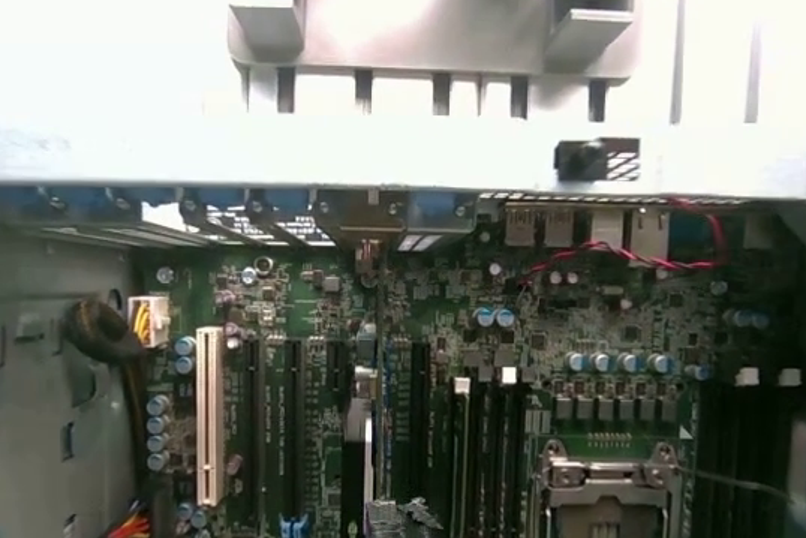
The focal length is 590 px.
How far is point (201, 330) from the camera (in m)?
0.28
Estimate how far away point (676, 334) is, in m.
0.29
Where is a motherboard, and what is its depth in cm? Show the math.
Location: (507, 376)
Opposite edges: (149, 399), (699, 403)
Span in pixels = √((699 - 149)² + (403 - 399)²) = 550 px
Real span ≈ 27.1 cm
Distance = focal length · real span / span in pixels = 590 · 27.1 / 550 = 29.1 cm
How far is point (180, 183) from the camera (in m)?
0.14
